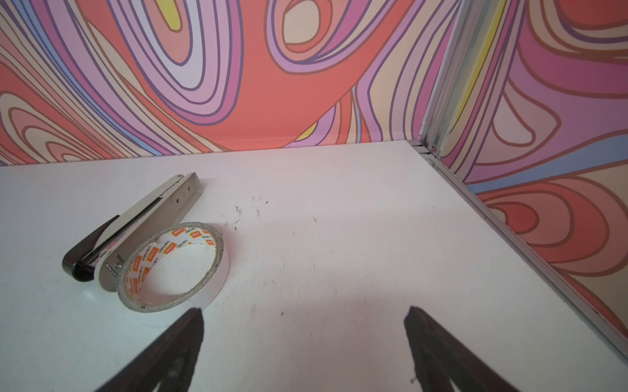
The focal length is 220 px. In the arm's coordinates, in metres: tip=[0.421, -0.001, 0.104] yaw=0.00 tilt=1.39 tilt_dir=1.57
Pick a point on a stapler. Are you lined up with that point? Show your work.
Stapler: at (136, 224)
Where the gripper would land if lowered vertically: (302, 389)
Gap right in the picture ≈ -0.165 m
Gap up in the picture ≈ 0.117 m
Picture right, in the arm's axes = (cos(yaw), sin(yaw)) = (cos(0.00), sin(0.00)) = (1.000, 0.000)
Picture up, in the arm's axes = (-sin(yaw), cos(yaw)) = (0.000, 1.000)
Move = gap right · picture right + gap up · picture up = -0.165 · (1.000, 0.000) + 0.117 · (0.000, 1.000) = (-0.165, 0.117) m
Target = tip + move = (0.421, -0.001) + (-0.165, 0.117) = (0.256, 0.116) m
Distance to move = √((-0.165)² + 0.117²) = 0.202 m
Lined up (within 0.02 m)? 0.202 ≥ 0.02, so no
